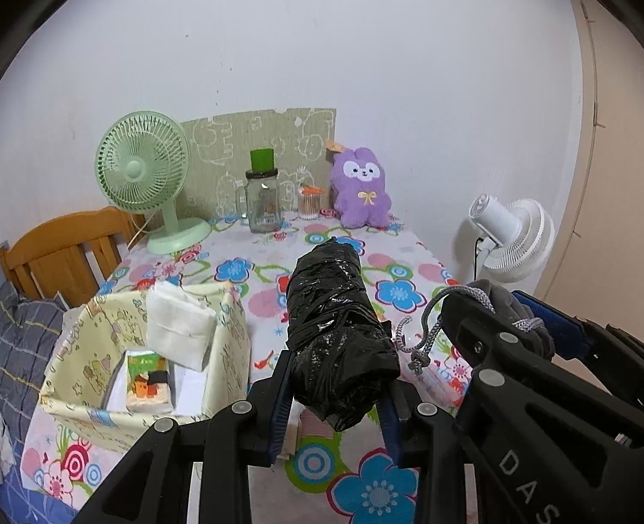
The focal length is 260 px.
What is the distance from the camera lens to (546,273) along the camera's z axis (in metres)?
0.934

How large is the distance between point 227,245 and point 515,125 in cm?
98.9

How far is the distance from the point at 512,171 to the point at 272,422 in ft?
3.451

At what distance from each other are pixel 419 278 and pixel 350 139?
1.400ft

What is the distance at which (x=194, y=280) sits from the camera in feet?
1.427

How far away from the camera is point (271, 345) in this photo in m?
0.310

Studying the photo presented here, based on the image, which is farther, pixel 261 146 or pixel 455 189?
pixel 455 189

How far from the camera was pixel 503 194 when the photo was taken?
2.574 feet

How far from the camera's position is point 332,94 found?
1.908ft

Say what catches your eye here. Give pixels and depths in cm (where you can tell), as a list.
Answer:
- white folded cloth [179, 325]: 22.7 cm
- green fan [145, 175]: 39.9 cm
- purple plush rabbit [363, 188]: 59.5 cm
- white floor fan [509, 235]: 63.3 cm
- glass jar [265, 200]
- pale yellow fabric bin [89, 376]

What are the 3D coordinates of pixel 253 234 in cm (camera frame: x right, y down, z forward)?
(-15.6, -6.4, 58.9)

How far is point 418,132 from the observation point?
656 millimetres

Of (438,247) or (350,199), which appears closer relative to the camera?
(350,199)

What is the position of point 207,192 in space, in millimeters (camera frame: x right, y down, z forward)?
(-314, -196, 661)

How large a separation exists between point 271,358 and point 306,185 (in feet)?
1.702

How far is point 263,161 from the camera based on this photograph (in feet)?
1.737

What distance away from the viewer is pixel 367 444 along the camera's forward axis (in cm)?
19.8

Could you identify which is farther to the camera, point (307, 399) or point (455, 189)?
point (455, 189)
